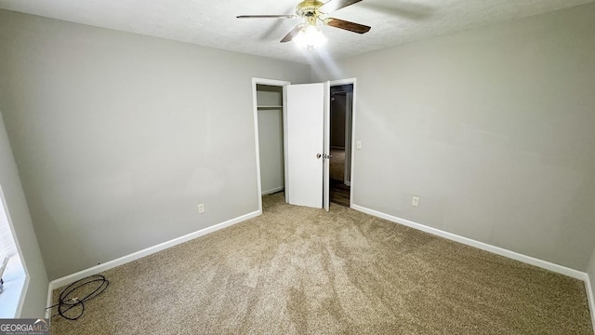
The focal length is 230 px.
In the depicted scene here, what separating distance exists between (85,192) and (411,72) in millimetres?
3676

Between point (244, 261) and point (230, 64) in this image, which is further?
point (230, 64)

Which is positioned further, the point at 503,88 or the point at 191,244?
the point at 191,244

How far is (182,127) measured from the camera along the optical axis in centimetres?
258

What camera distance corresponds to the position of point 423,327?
162 cm

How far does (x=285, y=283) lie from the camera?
2070 millimetres

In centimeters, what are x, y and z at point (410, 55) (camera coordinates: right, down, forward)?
(135, -134, 271)

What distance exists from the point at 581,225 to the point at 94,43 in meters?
4.60

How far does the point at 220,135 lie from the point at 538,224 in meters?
3.53

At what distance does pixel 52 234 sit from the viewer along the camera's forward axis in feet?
6.58

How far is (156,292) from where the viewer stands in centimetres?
200

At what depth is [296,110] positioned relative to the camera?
352 cm

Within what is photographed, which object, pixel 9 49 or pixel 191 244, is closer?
pixel 9 49

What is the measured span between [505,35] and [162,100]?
342 centimetres

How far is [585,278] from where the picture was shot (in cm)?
202

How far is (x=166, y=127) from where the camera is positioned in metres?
2.47

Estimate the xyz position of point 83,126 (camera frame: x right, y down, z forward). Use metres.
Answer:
(-1.92, -0.37, 2.03)

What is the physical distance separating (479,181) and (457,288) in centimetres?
117

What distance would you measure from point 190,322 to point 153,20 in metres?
2.45

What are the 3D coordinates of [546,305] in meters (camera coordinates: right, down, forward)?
(1.96, 1.09, 1.79)

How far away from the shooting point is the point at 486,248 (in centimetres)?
250
